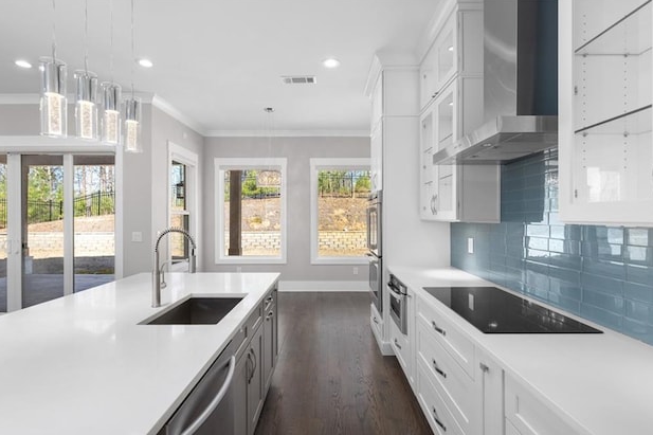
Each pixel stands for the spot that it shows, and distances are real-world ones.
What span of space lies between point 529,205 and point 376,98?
215cm

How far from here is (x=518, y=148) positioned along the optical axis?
193 cm

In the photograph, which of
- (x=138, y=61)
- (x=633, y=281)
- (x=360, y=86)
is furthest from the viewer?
(x=360, y=86)

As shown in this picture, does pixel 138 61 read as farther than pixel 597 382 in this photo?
Yes

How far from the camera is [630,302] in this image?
4.59ft

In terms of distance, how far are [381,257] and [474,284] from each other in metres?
1.07

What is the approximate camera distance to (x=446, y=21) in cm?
262

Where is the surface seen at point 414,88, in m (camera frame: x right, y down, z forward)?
(0.85, -1.24, 3.42)

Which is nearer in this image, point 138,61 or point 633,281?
point 633,281

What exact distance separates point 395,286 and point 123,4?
2978 mm

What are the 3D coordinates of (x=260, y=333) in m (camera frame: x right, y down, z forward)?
(-0.41, 0.74, 2.22)

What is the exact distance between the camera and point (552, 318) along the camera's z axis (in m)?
1.67

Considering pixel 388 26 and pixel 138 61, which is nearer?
pixel 388 26

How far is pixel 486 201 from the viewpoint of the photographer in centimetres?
250

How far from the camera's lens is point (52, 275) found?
4540 mm

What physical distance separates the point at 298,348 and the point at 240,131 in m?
4.07

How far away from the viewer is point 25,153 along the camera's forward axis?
4.50m

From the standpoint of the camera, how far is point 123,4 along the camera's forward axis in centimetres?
255

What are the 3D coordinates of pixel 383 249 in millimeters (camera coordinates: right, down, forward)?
(554, 308, 3422)

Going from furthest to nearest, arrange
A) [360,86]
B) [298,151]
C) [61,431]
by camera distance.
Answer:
[298,151], [360,86], [61,431]

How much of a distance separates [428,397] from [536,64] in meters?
1.97

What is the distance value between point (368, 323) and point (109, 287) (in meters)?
2.99

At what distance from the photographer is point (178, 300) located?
6.84 feet
